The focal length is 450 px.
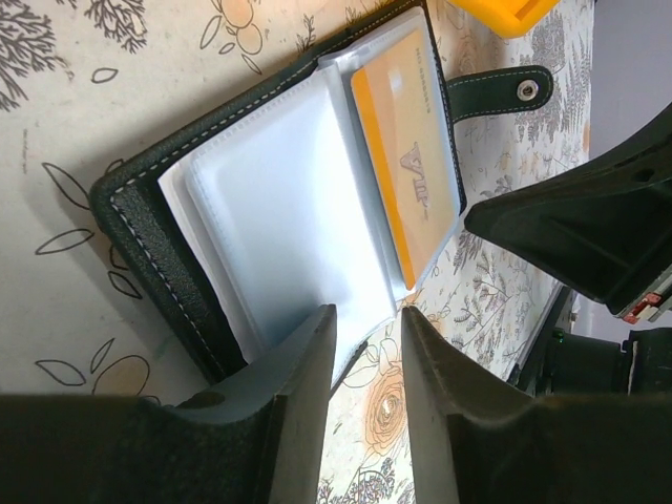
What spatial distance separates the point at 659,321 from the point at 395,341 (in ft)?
2.163

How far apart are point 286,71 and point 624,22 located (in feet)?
1.955

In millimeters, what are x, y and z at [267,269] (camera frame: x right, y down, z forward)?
(-18, 5, 120)

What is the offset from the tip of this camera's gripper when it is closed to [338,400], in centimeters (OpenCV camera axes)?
(-1.0, 3.6, 2.3)

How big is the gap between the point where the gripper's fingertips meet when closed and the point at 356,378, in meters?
0.043

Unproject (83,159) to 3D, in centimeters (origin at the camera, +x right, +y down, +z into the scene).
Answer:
(-5.0, -1.8, 9.4)

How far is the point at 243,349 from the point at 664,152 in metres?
0.197

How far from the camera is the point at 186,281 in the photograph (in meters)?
0.101

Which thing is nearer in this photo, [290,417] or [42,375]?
[290,417]

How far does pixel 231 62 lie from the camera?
11.9 centimetres

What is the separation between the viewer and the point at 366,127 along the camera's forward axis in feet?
0.469

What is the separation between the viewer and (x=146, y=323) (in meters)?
0.108

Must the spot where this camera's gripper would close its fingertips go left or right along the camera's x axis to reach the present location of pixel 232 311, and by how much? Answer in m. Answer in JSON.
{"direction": "left", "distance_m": 0.036}

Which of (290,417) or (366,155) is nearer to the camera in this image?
(290,417)

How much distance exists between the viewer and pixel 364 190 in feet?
0.494

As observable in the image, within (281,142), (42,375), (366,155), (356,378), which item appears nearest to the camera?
(42,375)

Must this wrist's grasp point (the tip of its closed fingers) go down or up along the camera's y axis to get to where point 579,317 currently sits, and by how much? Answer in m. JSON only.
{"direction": "down", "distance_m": 0.067}

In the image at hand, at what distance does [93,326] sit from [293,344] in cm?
4.2

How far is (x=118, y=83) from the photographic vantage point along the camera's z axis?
0.097 m

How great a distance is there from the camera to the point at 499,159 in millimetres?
286

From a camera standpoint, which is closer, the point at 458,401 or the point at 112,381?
the point at 458,401

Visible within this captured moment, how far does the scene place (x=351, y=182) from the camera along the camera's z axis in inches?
5.69

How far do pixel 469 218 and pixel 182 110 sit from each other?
6.11 inches

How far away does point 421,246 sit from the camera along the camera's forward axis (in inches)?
7.25

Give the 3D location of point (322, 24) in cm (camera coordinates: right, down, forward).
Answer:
(-0.4, -7.2, 14.4)

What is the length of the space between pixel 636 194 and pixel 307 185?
163mm

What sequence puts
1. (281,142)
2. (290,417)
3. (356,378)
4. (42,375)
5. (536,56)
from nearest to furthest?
(290,417)
(42,375)
(281,142)
(356,378)
(536,56)
